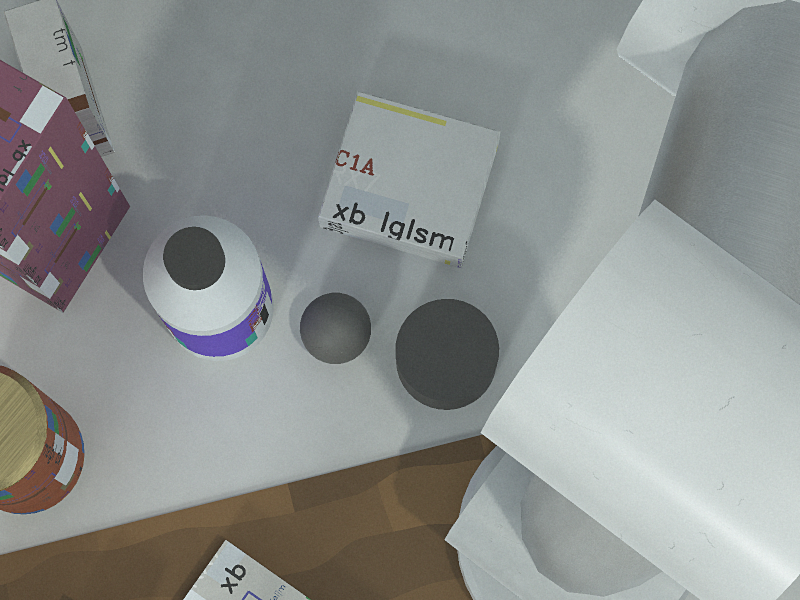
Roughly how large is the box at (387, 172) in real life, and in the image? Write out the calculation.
Actual size ~ 8.5 cm
Edges: (336, 158), (481, 200)
Size in pixels = sqrt((481 - 336)**2 + (200 - 158)**2) = 151 px
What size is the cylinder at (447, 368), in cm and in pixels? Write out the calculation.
Actual size ~ 6.1 cm
Edges: (447, 299), (447, 409)
Size in pixels = 409 - 299 = 110 px
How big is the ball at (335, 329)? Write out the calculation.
Actual size ~ 3.8 cm
Edges: (335, 293), (335, 363)
Size in pixels = 363 - 293 = 70 px
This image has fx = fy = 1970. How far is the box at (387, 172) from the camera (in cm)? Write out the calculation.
Distance from the camera = focal length * actual size / size in pixels = 1970 * 8.5 / 151 = 110.9 cm
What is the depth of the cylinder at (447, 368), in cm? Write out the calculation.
Distance from the camera = focal length * actual size / size in pixels = 1970 * 6.1 / 110 = 109.2 cm
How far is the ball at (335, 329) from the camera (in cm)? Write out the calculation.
Distance from the camera = focal length * actual size / size in pixels = 1970 * 3.8 / 70 = 106.9 cm
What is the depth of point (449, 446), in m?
1.10
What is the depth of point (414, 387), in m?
1.07
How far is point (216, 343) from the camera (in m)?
1.06
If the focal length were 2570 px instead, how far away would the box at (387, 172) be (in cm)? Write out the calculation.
Distance from the camera = focal length * actual size / size in pixels = 2570 * 8.5 / 151 = 144.7 cm
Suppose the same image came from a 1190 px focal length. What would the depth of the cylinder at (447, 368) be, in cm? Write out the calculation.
Distance from the camera = focal length * actual size / size in pixels = 1190 * 6.1 / 110 = 66.0 cm
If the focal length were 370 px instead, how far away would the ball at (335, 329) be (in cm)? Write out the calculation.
Distance from the camera = focal length * actual size / size in pixels = 370 * 3.8 / 70 = 20.1 cm
